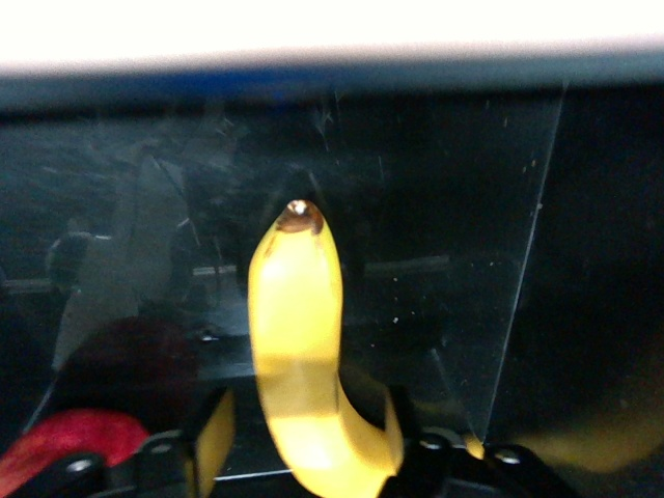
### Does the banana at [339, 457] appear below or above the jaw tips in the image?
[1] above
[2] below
2

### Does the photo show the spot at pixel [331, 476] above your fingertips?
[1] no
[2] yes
1

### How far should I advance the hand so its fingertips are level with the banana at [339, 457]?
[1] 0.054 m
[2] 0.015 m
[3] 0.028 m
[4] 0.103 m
2

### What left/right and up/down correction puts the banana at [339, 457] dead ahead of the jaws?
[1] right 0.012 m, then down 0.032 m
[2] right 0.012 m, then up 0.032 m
1

